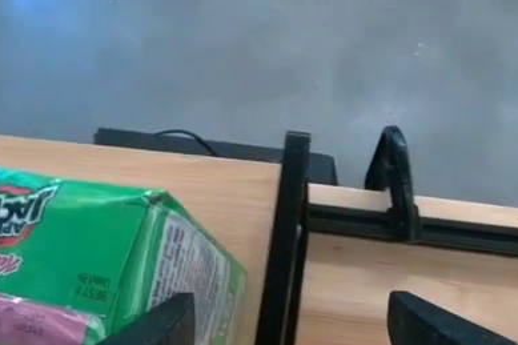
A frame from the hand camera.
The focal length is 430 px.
(1) How far is the green cereal box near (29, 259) laterally from where the fingertips are, in mm?
Solution: 61 mm left
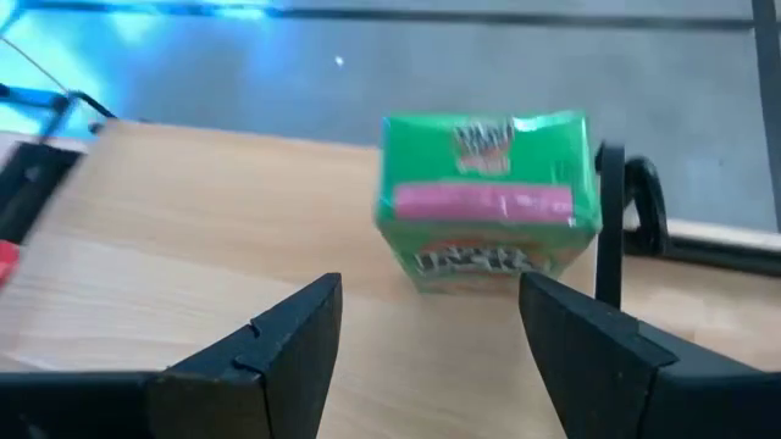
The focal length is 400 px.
(2) How far is the green printed cardboard cereal box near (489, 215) laterally from where the fingertips are, in mm?
Solution: 17 mm right
